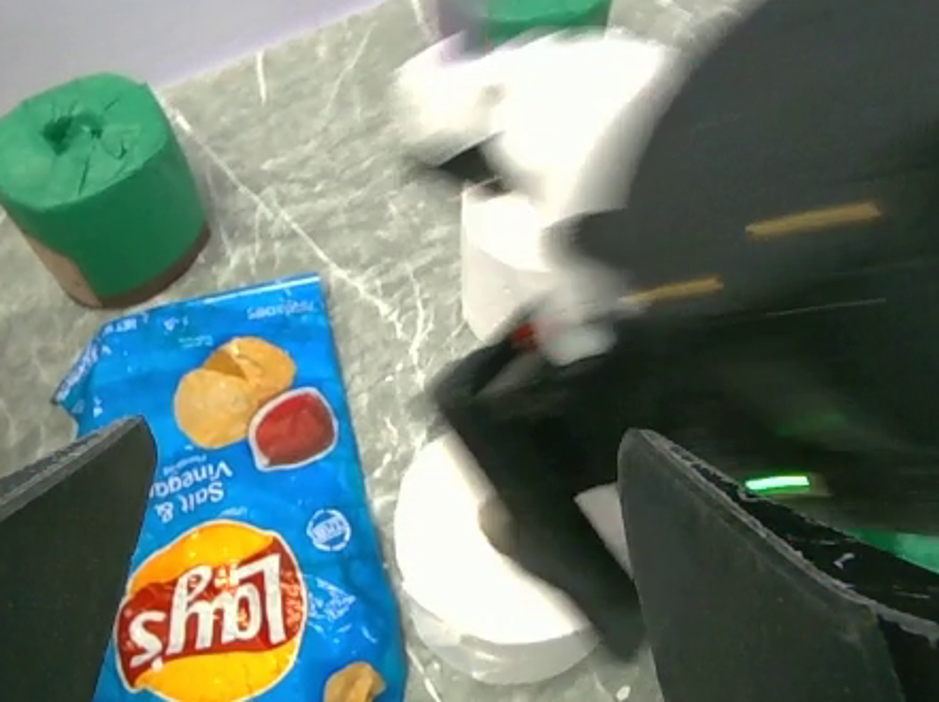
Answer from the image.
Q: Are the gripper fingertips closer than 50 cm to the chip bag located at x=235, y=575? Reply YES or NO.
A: YES
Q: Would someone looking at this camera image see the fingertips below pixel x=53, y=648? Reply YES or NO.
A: NO
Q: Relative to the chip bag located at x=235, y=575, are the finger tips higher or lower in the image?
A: higher
